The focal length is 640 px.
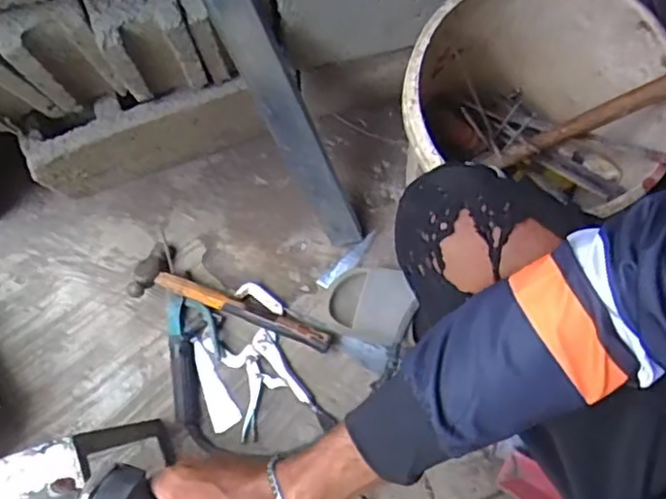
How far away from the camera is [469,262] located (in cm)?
44.3

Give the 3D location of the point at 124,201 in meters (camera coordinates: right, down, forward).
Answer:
(-0.342, -0.079, 1.053)

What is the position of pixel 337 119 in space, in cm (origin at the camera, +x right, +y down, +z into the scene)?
(0.7, -21.8, 107.8)

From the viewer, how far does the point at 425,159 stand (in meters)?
0.710

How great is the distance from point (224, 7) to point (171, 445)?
2.113 feet

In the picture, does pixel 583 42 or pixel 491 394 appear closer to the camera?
pixel 491 394

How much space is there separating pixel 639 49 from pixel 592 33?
74mm

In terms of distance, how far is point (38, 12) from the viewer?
683 millimetres

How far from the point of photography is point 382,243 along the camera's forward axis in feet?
3.432

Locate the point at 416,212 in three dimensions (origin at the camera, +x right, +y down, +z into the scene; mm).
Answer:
(60, -27, 460)

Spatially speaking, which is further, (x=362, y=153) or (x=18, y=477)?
(x=362, y=153)

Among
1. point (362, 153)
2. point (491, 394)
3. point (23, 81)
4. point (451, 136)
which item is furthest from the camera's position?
point (362, 153)

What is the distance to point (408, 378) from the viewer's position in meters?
0.394

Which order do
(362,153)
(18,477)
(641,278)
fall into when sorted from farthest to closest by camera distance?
(362,153) → (18,477) → (641,278)

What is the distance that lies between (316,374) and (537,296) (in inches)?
26.17

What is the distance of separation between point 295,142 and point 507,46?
1.037 feet

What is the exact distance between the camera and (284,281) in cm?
104.1

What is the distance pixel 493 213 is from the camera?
44.4cm

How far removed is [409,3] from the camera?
79.2 cm

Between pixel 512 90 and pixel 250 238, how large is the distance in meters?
0.467

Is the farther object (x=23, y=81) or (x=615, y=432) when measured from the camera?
(x=23, y=81)

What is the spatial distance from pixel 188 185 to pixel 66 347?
1.055 ft

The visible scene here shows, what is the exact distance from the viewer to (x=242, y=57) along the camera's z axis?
29.38 inches
